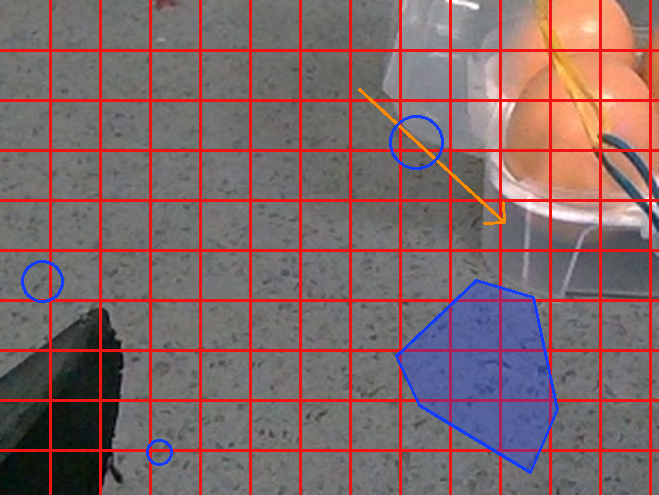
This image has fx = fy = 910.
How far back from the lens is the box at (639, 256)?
Roughly 9.3in.
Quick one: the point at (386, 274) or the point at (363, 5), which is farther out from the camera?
the point at (363, 5)
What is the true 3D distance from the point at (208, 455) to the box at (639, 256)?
Around 4.7in.
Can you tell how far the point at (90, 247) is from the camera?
Somewhere near 10.6in.
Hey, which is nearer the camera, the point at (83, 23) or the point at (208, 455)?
The point at (208, 455) is in front.
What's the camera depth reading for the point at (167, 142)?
The point at (167, 142) sits about 12.4in away.
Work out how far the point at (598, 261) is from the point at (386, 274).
Roughly 2.3in.
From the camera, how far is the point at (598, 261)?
It's about 9.4in away.
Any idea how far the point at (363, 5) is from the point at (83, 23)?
4.8in or so.
